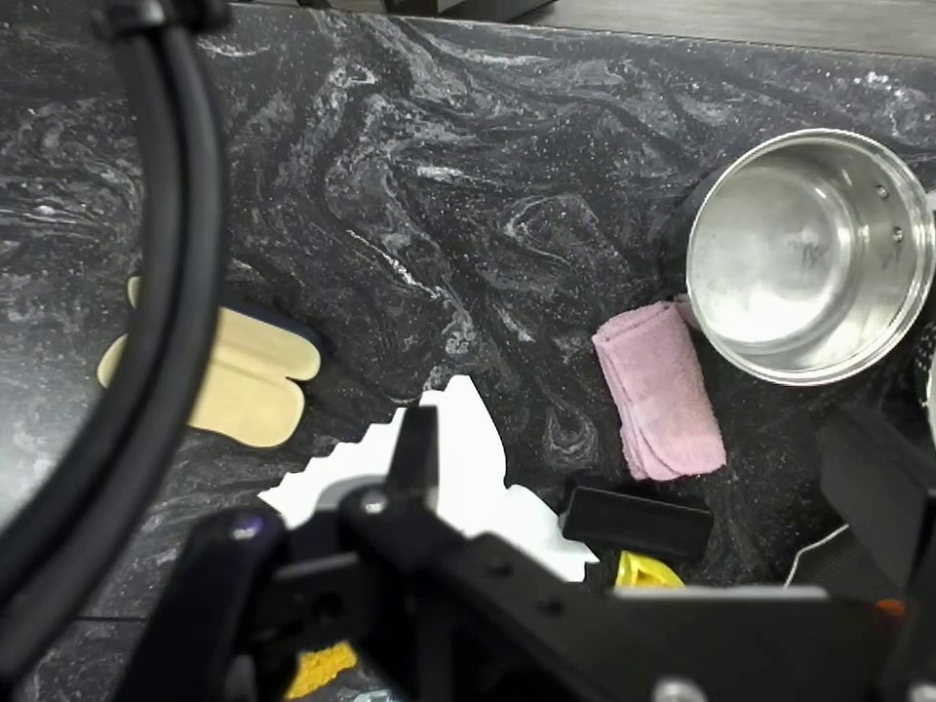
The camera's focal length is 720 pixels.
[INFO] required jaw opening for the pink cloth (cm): 7.2
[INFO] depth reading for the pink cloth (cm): 57.4
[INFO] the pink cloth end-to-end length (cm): 14.4
